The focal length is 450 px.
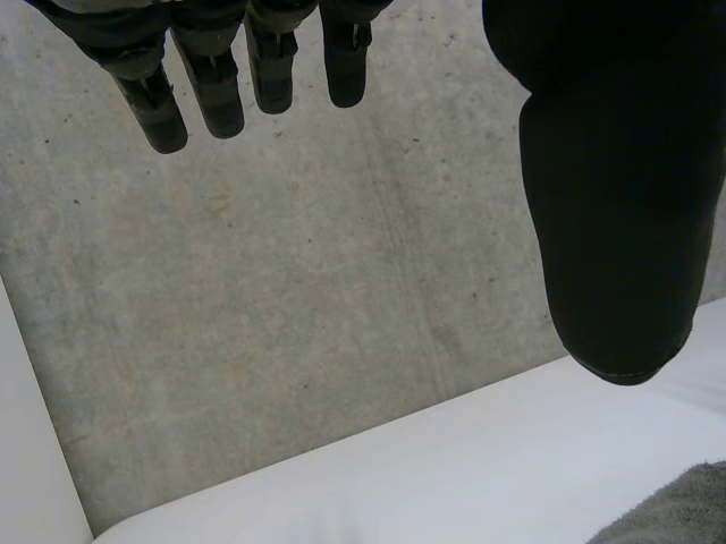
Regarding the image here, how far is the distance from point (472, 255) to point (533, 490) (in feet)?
1.258

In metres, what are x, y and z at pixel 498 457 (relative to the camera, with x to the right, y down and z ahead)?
(0.162, 0.219, 0.534)

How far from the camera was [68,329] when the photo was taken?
0.646 meters

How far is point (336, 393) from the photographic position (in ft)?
2.332

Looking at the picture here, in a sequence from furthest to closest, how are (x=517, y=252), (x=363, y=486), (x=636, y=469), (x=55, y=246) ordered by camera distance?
1. (x=517, y=252)
2. (x=55, y=246)
3. (x=363, y=486)
4. (x=636, y=469)

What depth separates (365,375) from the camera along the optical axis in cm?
71.8

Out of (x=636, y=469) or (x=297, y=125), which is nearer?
(x=636, y=469)

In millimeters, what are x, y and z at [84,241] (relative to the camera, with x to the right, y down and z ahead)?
(-410, -50, 648)

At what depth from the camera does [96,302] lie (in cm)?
65.2

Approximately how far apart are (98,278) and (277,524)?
430mm

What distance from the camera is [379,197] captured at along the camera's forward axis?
71.6 centimetres

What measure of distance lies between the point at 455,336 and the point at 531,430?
0.676ft

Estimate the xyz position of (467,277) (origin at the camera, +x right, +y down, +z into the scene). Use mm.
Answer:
(173, 2, 743)

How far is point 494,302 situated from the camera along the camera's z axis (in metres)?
0.752

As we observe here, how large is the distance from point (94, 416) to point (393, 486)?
453mm

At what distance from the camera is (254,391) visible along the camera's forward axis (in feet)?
2.266

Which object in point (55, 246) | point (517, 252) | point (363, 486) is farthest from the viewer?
point (517, 252)

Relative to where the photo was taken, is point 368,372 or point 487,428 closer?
point 487,428

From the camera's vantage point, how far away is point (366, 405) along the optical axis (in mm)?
719

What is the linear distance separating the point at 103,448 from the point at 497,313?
2.133ft

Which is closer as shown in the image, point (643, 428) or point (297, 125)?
point (643, 428)

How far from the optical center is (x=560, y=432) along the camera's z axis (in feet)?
1.799

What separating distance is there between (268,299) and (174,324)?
145 millimetres
